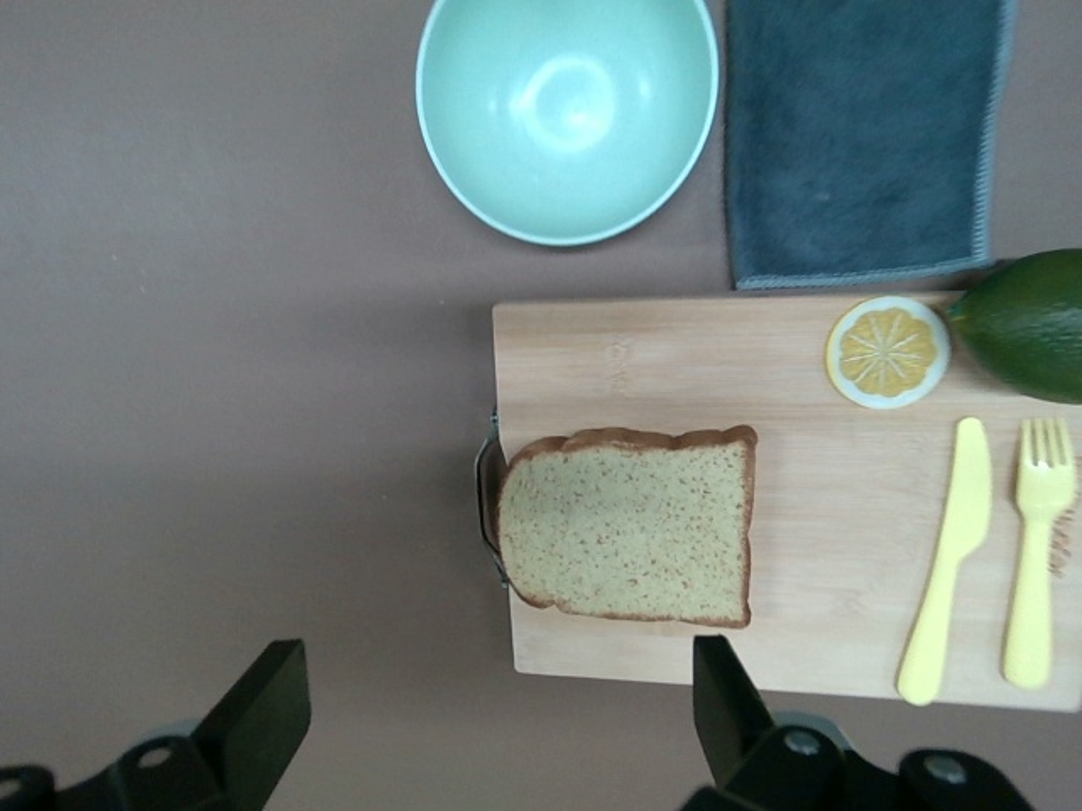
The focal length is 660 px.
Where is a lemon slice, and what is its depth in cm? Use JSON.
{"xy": [888, 347], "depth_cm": 33.0}
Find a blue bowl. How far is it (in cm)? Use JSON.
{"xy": [565, 110], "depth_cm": 32.8}
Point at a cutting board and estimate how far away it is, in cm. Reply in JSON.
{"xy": [851, 477], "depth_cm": 35.5}
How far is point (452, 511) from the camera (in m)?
0.411
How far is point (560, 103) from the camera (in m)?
0.327
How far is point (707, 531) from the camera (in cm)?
35.9
